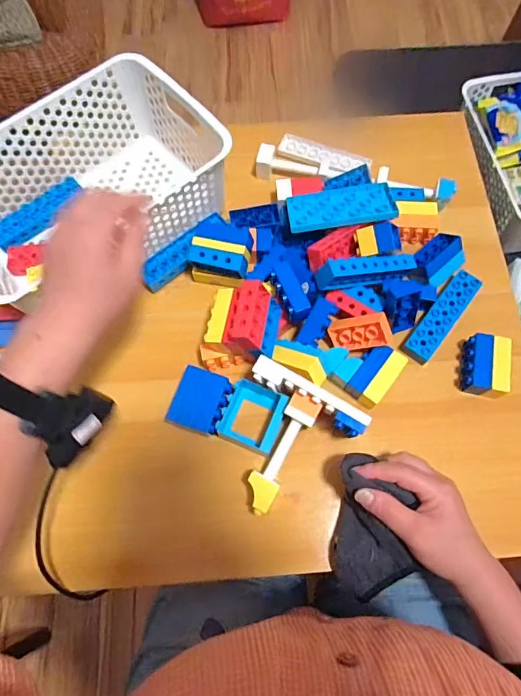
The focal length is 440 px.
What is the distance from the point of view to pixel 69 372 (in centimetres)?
35.5

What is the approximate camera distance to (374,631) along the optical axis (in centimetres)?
31.3

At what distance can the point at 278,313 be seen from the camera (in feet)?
1.649

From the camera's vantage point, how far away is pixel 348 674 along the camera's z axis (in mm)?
260

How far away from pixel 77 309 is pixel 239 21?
1.483 meters

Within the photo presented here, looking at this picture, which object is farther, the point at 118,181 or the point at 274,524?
the point at 118,181

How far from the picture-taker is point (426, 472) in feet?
1.358

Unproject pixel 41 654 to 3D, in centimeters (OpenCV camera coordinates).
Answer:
(-41.9, 58.5, 85.7)

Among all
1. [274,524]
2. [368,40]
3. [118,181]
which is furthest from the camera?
[368,40]

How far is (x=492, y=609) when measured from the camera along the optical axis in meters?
0.375

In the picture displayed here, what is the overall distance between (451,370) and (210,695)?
1.357 ft

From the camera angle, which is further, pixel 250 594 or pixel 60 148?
pixel 60 148

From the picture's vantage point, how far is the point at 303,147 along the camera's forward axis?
0.631 metres

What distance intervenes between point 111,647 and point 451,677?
0.826 metres

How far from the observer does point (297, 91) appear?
1435mm

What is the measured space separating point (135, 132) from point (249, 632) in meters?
0.617

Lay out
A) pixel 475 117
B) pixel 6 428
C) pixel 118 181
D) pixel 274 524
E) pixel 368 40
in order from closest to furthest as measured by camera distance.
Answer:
pixel 6 428
pixel 274 524
pixel 118 181
pixel 475 117
pixel 368 40

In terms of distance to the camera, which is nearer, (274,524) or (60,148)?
(274,524)

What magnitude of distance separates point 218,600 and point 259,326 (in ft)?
0.952

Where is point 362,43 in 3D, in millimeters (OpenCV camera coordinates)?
(355, -1057, 1535)

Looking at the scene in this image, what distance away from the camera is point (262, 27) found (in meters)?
1.469

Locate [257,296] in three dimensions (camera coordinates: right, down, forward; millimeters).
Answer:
(-3, -52, 454)

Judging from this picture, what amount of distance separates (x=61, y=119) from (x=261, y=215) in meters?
0.268
